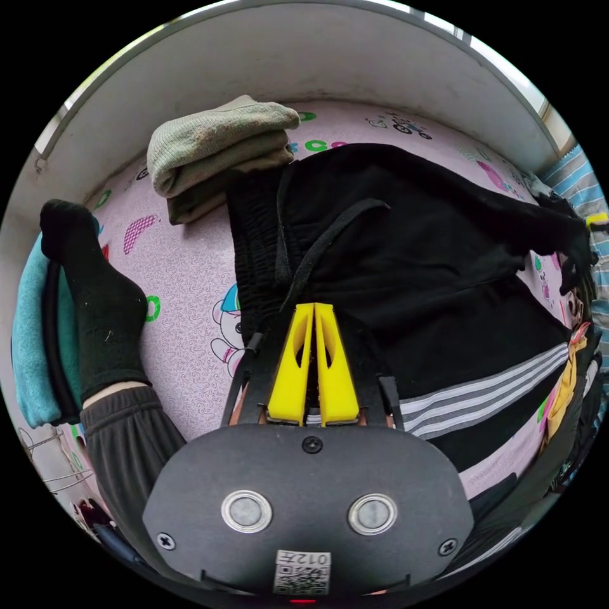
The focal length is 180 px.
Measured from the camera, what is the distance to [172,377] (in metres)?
0.181

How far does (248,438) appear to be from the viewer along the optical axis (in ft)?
0.157

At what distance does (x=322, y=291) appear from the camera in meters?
0.182

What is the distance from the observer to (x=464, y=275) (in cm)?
19.0

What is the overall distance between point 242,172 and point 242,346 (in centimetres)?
22.6

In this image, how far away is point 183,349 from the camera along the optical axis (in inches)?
7.37

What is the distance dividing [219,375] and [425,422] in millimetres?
248

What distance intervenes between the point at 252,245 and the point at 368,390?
0.612 feet

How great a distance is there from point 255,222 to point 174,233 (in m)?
0.151

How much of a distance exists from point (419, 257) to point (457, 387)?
17.4cm

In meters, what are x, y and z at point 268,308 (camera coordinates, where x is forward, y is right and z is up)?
(0.175, -0.038, 0.001)

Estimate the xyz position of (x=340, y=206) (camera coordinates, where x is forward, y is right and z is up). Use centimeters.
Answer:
(20.0, 4.2, 13.0)

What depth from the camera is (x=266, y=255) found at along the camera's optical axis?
0.599ft

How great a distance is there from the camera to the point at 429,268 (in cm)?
19.1

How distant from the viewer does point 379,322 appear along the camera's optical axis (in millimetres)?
170

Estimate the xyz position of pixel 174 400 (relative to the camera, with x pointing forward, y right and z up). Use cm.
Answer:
(17.5, -17.2, -11.7)

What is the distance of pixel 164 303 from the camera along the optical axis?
0.655 ft

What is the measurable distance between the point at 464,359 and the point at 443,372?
1.63 inches
